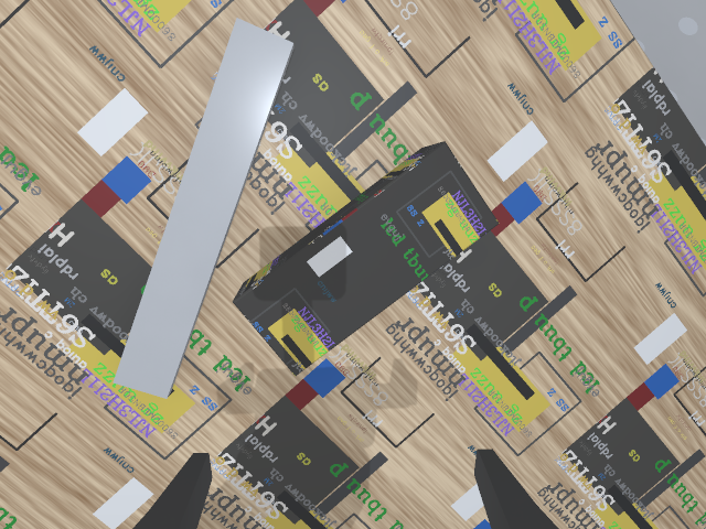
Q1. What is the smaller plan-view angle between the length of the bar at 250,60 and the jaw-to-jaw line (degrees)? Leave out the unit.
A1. 68

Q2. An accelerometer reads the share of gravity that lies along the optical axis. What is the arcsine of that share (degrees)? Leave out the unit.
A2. 78

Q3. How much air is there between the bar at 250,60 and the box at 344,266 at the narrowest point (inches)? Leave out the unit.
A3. 0.8

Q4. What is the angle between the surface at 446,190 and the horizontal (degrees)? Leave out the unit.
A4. 0

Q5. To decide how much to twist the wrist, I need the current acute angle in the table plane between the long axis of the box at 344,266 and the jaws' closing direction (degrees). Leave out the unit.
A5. 36

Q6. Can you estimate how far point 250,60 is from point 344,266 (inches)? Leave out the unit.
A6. 5.1

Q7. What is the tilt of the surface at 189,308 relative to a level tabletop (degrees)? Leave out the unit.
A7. 0

